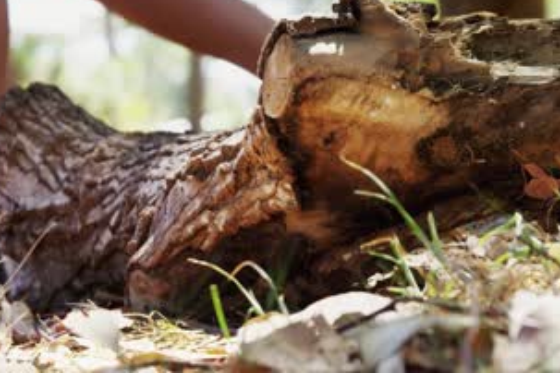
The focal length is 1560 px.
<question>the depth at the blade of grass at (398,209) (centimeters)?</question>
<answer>Maybe 122.5 cm.</answer>
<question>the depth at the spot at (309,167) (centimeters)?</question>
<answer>Maybe 129.8 cm.</answer>
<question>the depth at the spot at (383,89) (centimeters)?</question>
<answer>Maybe 124.4 cm.</answer>
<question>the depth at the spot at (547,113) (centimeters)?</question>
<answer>Maybe 129.6 cm.</answer>
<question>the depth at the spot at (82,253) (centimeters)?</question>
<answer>Maybe 156.6 cm.</answer>
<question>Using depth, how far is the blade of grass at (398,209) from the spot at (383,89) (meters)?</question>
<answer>That's roughly 0.097 m.</answer>
